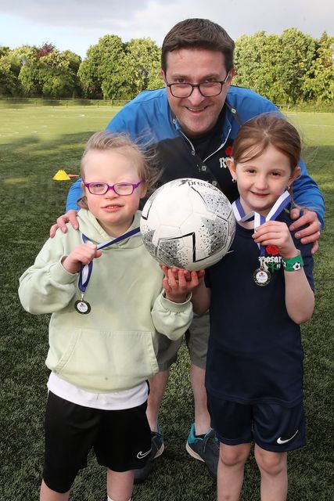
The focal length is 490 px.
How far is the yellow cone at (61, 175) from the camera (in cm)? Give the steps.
Endpoints: (52, 179), (70, 178)
Physical span ~ 35.0 cm
Span in the image = sqrt((70 - 52)**2 + (179 - 178)**2) = 18 px
Distance = focal length * physical span / span in the image = 490 * 35.0 / 18 = 952.8 cm
